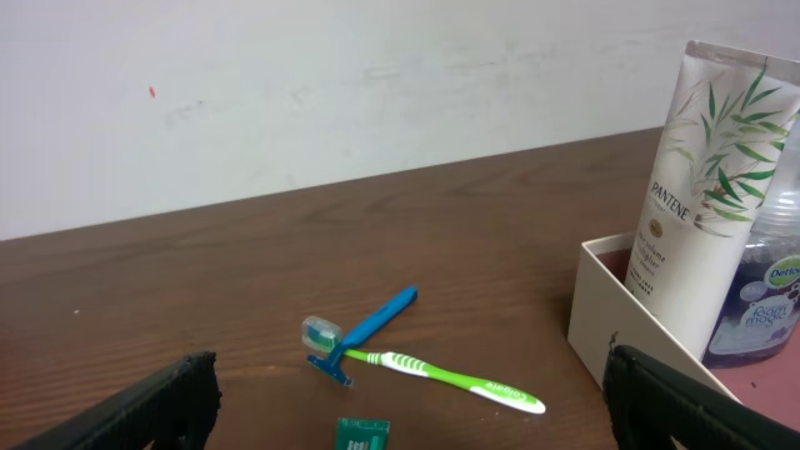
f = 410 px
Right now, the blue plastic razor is 0.268 meters from the gripper tips.
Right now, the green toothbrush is 0.238 meters from the gripper tips.
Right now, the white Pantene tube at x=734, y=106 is 0.184 meters from the gripper tips.
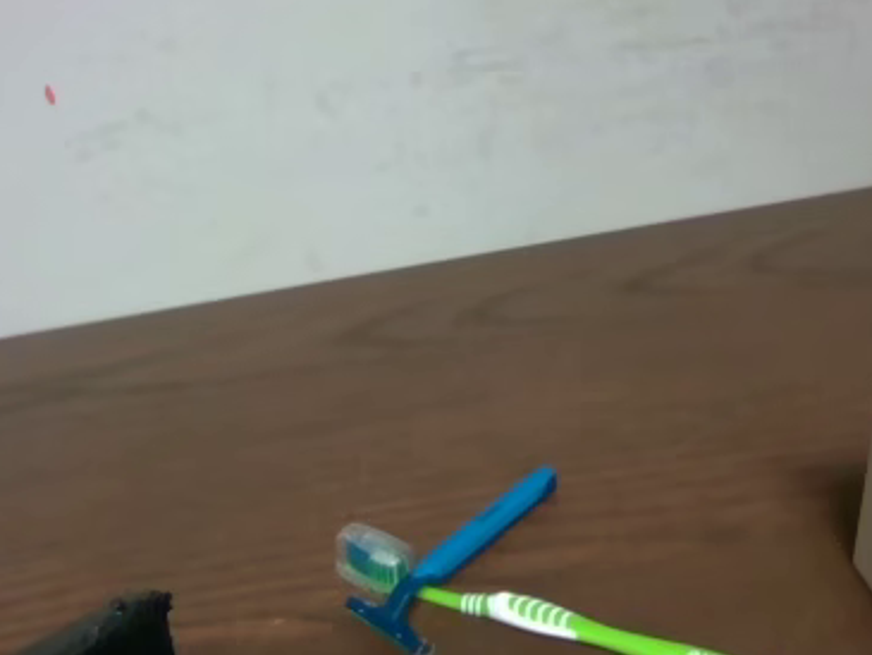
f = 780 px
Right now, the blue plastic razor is 0.268 meters from the gripper tips.
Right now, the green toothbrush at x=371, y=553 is 0.239 meters from the gripper tips.
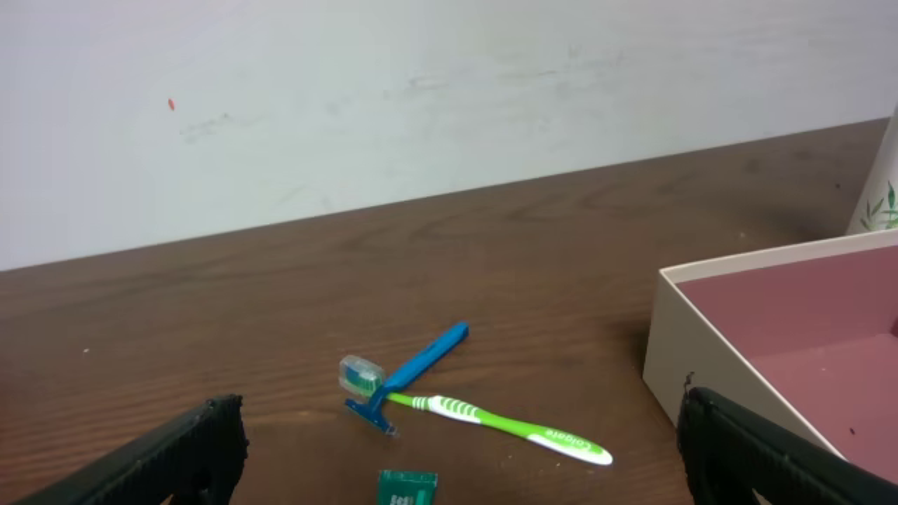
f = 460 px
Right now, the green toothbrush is 0.238 meters from the gripper tips.
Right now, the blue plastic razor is 0.252 meters from the gripper tips.
